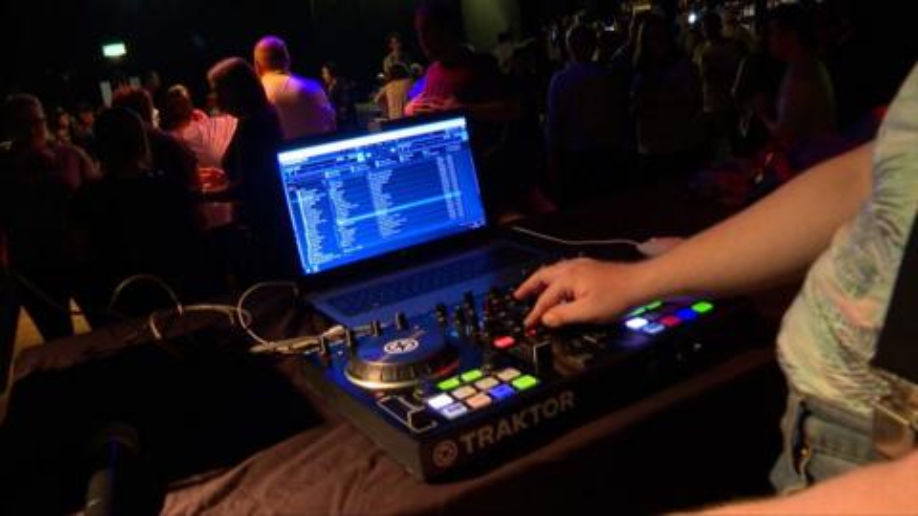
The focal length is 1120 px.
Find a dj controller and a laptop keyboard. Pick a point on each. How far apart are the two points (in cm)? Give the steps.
Dj controller: pixel (507, 373), depth ≈ 146.0 cm
Laptop keyboard: pixel (431, 279), depth ≈ 184.5 cm
Offset across the image ≈ 15.9 cm
Depth offset = 184.5 - 146.0 = 38.5 cm
Total distance = √(offset across the image² + depth offset²) = √(15.9² + 38.5²) = 41.7 cm
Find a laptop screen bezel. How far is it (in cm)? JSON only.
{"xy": [391, 255], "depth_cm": 190.1}
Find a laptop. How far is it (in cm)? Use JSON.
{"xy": [394, 220], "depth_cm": 190.1}
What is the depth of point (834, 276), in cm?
130.0
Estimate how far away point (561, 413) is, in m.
1.45
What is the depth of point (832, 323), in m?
1.30
